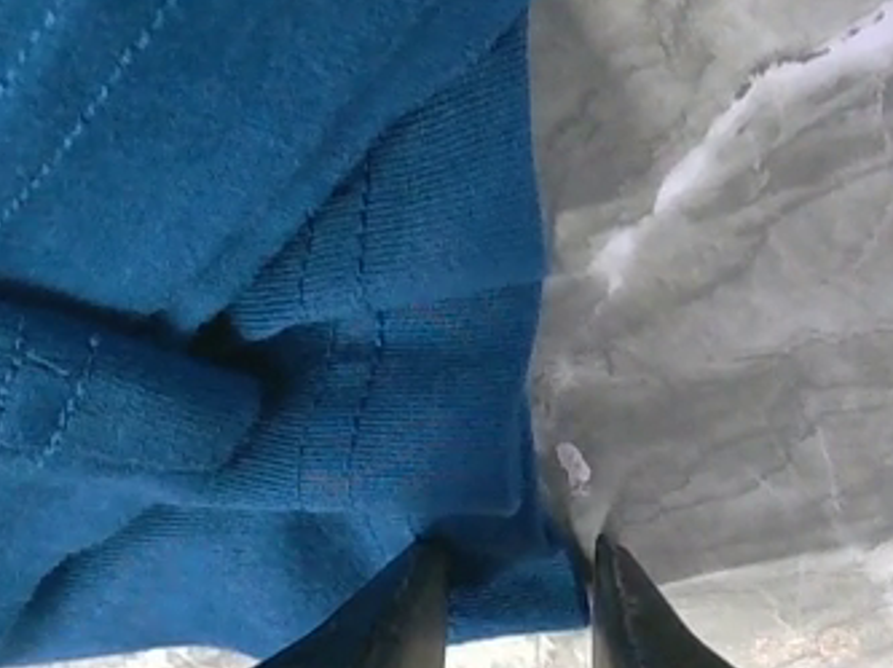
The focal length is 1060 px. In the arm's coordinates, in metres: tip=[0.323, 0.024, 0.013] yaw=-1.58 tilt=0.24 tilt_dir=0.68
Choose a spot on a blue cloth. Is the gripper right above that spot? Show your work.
Blue cloth: at (111, 226)
Where the gripper would land: (513, 567)
Offset right in the image ≈ -0.029 m
Offset up in the image ≈ 0.066 m
Image right, in the arm's axes = (cos(yaw), sin(yaw)) = (cos(-1.58), sin(-1.58)) = (-0.009, -1.000)
Image up, in the arm's axes = (-sin(yaw), cos(yaw)) = (1.000, -0.009)
Move = offset right × image right + offset up × image up = -0.029 × (-0.009, -1.000) + 0.066 × (1.000, -0.009) = (0.066, 0.028) m
Target = tip + move = (0.323, 0.024) + (0.066, 0.028) = (0.389, 0.052) m
Distance to move = √(0.066² + 0.028²) = 0.072 m
Lined up (within 0.02 m)? 0.072 ≥ 0.02, so no
